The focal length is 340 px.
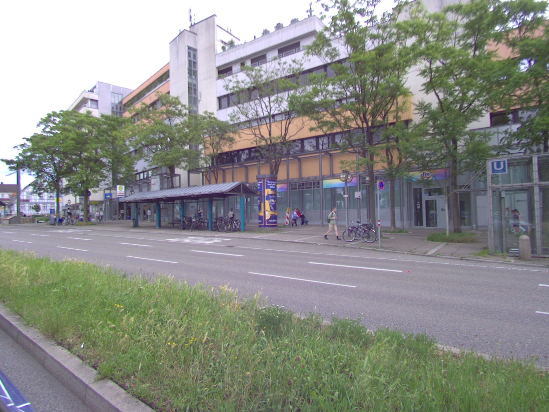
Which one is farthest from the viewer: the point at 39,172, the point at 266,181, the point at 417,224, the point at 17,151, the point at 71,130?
the point at 39,172

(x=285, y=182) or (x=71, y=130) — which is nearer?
(x=285, y=182)

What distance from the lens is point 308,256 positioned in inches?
529

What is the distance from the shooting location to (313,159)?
3298 cm

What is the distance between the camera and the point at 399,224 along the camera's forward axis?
28.5m

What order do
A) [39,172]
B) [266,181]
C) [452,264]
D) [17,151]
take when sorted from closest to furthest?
[452,264]
[266,181]
[17,151]
[39,172]

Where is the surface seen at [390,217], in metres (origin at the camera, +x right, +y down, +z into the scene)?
(9.73, 0.95, 29.02)

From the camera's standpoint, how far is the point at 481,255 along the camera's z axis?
12.5 m

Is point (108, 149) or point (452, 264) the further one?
point (108, 149)

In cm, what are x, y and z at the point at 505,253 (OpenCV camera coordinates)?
(819, 163, 1230)

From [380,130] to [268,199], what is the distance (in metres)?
9.24

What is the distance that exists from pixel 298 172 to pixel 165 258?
2334 cm

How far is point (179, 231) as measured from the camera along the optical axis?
92.9 ft

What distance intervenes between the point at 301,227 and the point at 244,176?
35.8 feet

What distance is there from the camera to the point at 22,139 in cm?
3799

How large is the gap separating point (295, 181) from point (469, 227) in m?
14.7

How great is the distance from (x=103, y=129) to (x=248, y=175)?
57.5ft

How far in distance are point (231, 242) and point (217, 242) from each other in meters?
1.08

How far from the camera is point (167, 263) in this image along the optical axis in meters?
10.6

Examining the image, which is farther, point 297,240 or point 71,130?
point 71,130

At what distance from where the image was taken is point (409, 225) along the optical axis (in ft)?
90.9

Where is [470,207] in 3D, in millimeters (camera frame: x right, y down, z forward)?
(15767, 129, 27917)

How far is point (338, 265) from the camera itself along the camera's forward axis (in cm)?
1090
